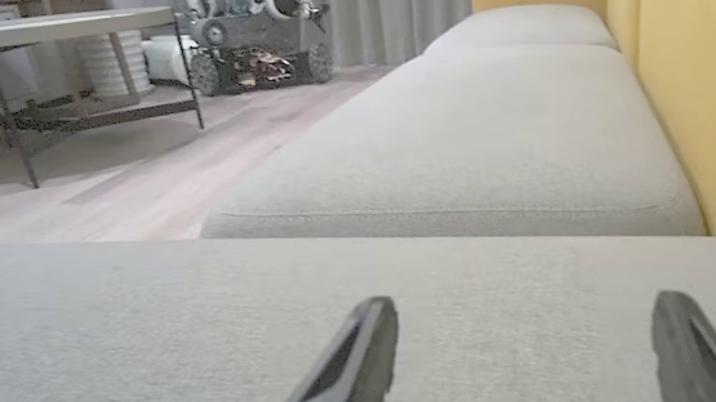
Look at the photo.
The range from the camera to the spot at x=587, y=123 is 80.8 centimeters.
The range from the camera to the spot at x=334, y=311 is 38.1 centimeters.
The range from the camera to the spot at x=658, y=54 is 107.7 centimeters.
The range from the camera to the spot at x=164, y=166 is 227.8 centimeters.
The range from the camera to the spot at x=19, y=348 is 40.8 centimeters.
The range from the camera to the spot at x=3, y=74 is 287.6 centimeters.
